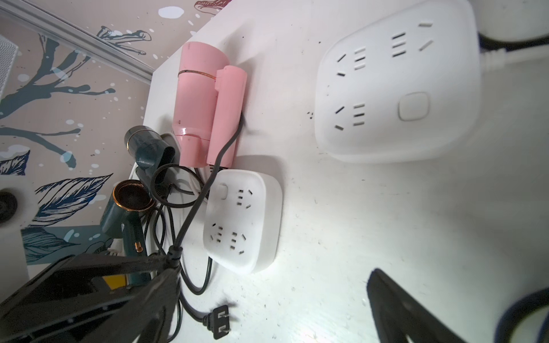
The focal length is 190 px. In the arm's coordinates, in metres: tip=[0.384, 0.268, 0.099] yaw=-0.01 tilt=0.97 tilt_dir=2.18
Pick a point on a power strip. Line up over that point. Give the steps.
Power strip: pixel (244, 201)
Going straight down, the gripper lands at: (342, 259)
Offset right in the picture ≈ -0.086 m
Offset up in the picture ≈ 0.047 m
Picture right, in the arm's axes = (cos(yaw), sin(yaw)) = (cos(-0.01), sin(-0.01)) = (1.000, -0.010)
Picture up, in the arm's axes = (-sin(yaw), cos(yaw)) = (0.010, 1.000)
Move = offset right × picture right + offset up × picture up = -0.086 × (1.000, -0.010) + 0.047 × (0.010, 1.000) = (-0.086, 0.048) m
New position = tip + move = (0.384, 0.268) + (-0.086, 0.048) = (0.298, 0.316) m
Distance to move = √((-0.086)² + 0.048²) = 0.098 m
Lined up already (within 0.02 m)? 0.098 ≥ 0.02, so no
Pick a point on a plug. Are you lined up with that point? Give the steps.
Plug: pixel (216, 320)
Going straight down, the gripper lands at: (342, 259)
Offset right in the picture ≈ -0.146 m
Offset up in the picture ≈ -0.072 m
Picture right, in the arm's axes = (cos(yaw), sin(yaw)) = (cos(-0.01), sin(-0.01)) = (1.000, -0.010)
Picture up, in the arm's axes = (-sin(yaw), cos(yaw)) = (0.010, 1.000)
Move = offset right × picture right + offset up × picture up = -0.146 × (1.000, -0.010) + (-0.072) × (0.010, 1.000) = (-0.147, -0.071) m
New position = tip + move = (0.384, 0.268) + (-0.147, -0.071) = (0.237, 0.197) m
Distance to move = √((-0.147)² + (-0.071)²) = 0.163 m
Lined up (within 0.02 m)? 0.163 ≥ 0.02, so no
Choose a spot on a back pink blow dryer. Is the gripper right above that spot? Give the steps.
Back pink blow dryer: pixel (210, 82)
Going straight down, the gripper lands at: (342, 259)
Offset right in the picture ≈ -0.145 m
Offset up in the picture ≈ 0.202 m
Picture right, in the arm's axes = (cos(yaw), sin(yaw)) = (cos(-0.01), sin(-0.01)) = (1.000, -0.010)
Picture up, in the arm's axes = (-sin(yaw), cos(yaw)) = (0.010, 1.000)
Move = offset right × picture right + offset up × picture up = -0.145 × (1.000, -0.010) + 0.202 × (0.010, 1.000) = (-0.143, 0.203) m
New position = tip + move = (0.384, 0.268) + (-0.143, 0.203) = (0.241, 0.471) m
Distance to move = √((-0.143)² + 0.203²) = 0.248 m
Lined up (within 0.02 m)? 0.248 ≥ 0.02, so no
